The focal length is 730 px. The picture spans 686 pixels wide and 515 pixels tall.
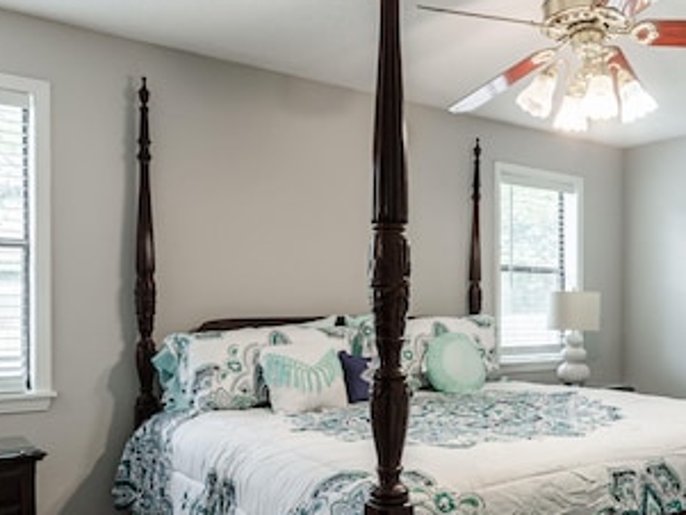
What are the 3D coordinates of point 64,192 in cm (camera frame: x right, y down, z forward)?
(-125, -28, 368)

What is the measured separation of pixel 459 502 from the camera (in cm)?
180

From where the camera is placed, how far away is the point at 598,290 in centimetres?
549

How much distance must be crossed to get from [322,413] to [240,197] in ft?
4.85

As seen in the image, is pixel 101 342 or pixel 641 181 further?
pixel 641 181

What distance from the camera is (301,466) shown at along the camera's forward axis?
209 cm

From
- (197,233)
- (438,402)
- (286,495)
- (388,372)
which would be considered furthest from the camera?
(197,233)

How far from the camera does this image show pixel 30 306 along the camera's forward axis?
3.57 m

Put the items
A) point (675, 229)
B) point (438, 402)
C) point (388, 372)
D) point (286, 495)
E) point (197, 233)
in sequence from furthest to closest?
point (675, 229) > point (197, 233) > point (438, 402) > point (286, 495) > point (388, 372)

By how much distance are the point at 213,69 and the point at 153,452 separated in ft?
6.54

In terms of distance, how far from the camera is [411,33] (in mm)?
3544

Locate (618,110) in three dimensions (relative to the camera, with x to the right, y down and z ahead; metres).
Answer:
(1.05, -0.55, 2.72)

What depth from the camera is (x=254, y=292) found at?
13.4 ft

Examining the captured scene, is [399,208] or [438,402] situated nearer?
[399,208]

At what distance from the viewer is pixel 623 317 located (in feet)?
18.5

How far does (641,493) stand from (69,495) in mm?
2657

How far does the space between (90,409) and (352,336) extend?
4.20 ft

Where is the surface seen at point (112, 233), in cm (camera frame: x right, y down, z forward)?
(-108, -9, 378)

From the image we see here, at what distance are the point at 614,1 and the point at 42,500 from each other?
3.19 m

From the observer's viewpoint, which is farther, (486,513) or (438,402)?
(438,402)

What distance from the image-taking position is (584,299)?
458 cm

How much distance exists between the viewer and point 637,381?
217 inches

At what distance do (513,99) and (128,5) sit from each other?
2217 millimetres
